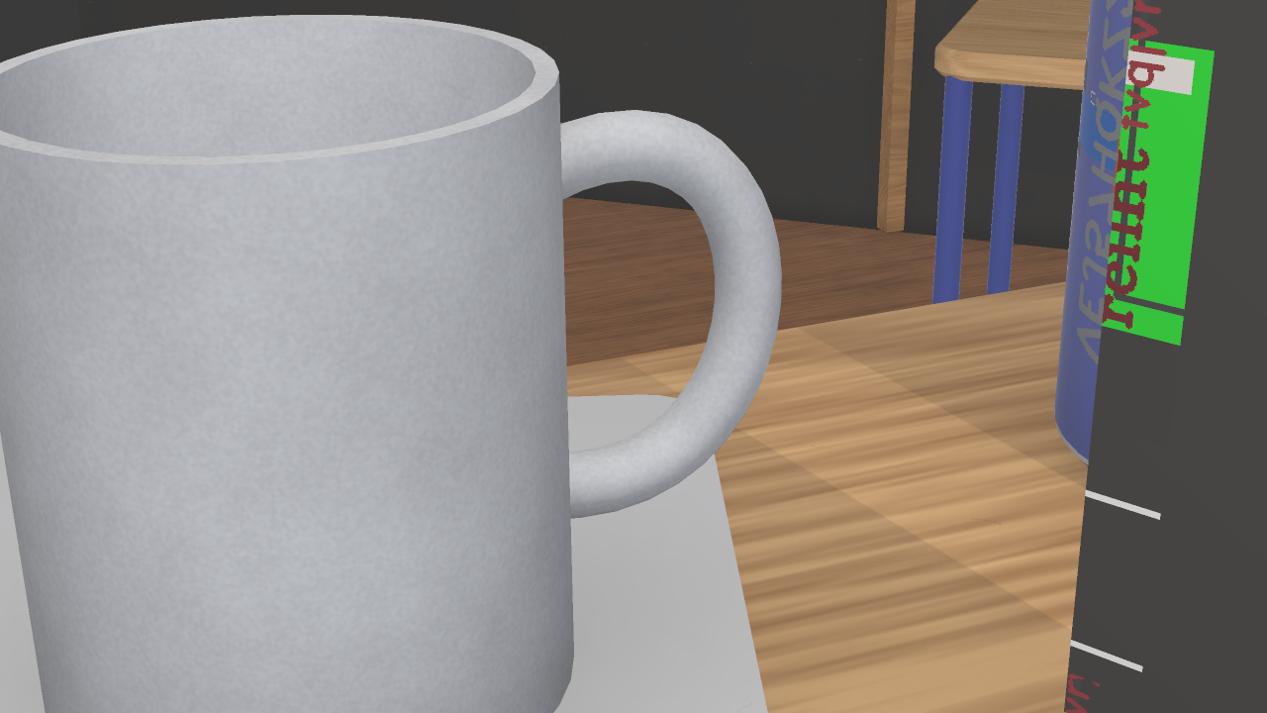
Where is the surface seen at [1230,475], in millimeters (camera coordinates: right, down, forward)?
(43, 9, 131)

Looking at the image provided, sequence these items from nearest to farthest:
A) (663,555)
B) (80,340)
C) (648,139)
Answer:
(80,340)
(648,139)
(663,555)

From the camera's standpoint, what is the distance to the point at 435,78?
26.1 centimetres

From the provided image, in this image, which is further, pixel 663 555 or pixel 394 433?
pixel 663 555

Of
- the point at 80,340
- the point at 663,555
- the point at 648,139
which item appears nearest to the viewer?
the point at 80,340

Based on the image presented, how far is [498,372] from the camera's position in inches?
8.78

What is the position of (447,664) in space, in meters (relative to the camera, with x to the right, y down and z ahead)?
(-0.024, 0.039, 0.231)

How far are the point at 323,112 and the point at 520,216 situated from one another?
61mm

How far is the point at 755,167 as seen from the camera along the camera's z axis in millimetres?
2760

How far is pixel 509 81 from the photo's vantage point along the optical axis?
9.81 inches

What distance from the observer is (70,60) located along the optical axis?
0.816 ft

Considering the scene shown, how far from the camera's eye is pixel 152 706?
227mm

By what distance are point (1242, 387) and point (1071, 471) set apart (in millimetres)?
197

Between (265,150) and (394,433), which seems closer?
(394,433)

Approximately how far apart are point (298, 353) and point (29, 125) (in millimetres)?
64

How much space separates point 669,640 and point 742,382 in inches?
1.57

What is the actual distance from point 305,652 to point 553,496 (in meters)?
0.04

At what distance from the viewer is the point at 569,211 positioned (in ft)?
9.26

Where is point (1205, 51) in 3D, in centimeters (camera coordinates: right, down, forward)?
(3.9, -2.1, 12.3)

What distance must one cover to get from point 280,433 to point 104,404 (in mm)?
21

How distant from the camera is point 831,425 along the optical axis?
34.0cm

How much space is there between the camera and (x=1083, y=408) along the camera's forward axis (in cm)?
31.3
